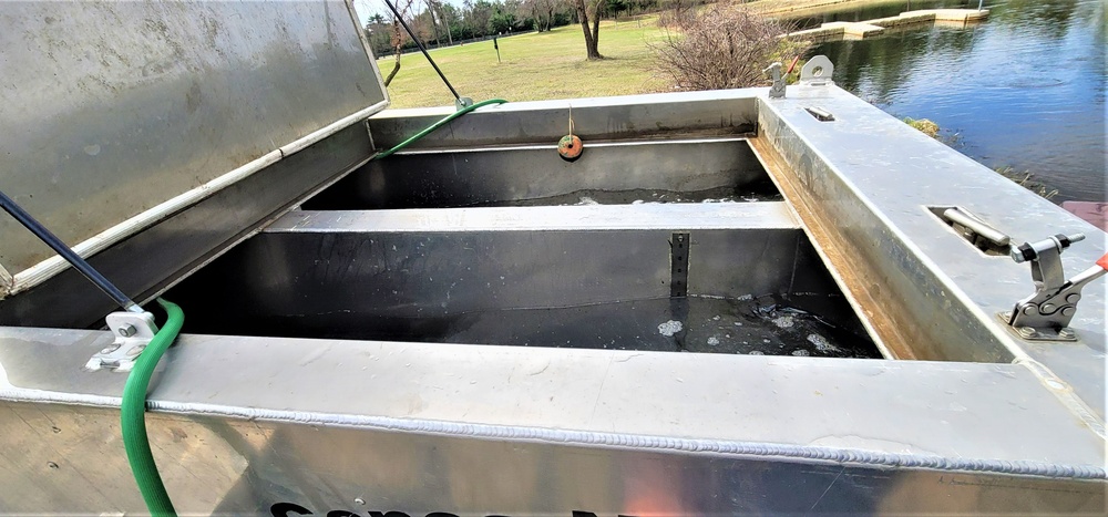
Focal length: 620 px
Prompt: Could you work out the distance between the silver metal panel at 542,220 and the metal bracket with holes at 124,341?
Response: 594 mm.

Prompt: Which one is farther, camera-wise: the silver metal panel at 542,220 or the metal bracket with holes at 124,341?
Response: The silver metal panel.

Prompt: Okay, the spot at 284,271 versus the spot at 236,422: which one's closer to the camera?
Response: The spot at 236,422.

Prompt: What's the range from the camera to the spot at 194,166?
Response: 972 mm.

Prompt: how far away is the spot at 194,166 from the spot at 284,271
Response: 240 mm.

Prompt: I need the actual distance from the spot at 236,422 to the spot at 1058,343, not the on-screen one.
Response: 767 mm.

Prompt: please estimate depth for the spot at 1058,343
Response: 574 mm.

